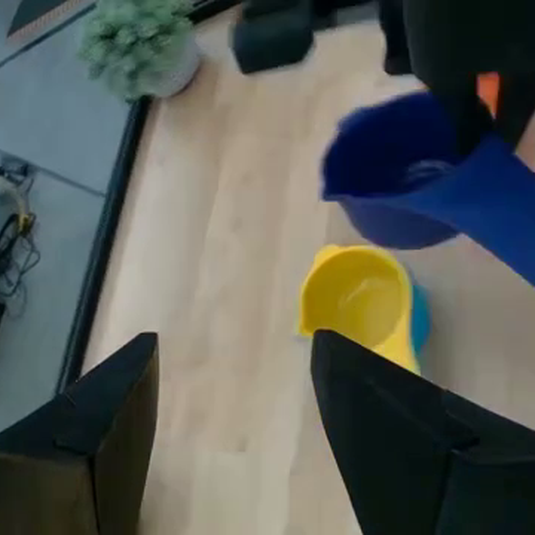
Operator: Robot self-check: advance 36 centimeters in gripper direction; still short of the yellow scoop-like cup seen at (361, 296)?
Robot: no
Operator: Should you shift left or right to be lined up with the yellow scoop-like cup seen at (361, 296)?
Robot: right
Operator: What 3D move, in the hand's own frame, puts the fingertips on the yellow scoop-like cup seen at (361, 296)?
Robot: right: 11.2 centimeters; down: 8.5 centimeters; forward: 23.8 centimeters
